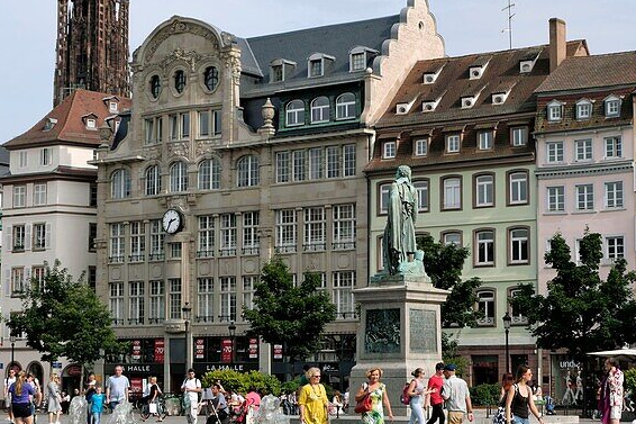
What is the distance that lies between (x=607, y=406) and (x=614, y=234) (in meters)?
43.1

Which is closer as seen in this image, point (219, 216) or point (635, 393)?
point (635, 393)

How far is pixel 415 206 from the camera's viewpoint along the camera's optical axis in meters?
35.3

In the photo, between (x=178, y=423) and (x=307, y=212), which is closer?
(x=178, y=423)

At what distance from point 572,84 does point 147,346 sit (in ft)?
87.3

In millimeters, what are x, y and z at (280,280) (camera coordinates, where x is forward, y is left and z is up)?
(66424, 1661, -3030)

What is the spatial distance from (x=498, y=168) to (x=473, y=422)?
34.2 metres

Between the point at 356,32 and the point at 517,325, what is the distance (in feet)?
64.4

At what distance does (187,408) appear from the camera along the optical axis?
43572 millimetres

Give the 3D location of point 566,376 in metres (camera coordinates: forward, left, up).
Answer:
(66.32, -11.05, -7.28)

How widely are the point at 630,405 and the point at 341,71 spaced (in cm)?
3378

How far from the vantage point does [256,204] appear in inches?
3012

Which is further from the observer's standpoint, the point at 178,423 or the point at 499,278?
the point at 499,278

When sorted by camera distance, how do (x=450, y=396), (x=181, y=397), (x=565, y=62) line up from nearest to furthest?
(x=450, y=396) < (x=181, y=397) < (x=565, y=62)

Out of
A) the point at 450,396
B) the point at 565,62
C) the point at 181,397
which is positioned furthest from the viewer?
the point at 565,62

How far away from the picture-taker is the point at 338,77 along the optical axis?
75.8m

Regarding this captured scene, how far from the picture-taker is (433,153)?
71154 millimetres

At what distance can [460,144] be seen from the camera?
2780 inches

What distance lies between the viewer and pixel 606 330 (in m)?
58.9

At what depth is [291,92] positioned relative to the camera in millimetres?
76953

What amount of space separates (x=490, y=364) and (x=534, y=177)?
8.80 meters

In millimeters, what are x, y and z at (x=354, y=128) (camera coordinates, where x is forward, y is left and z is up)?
(73838, -1797, 4086)

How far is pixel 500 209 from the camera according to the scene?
6898cm
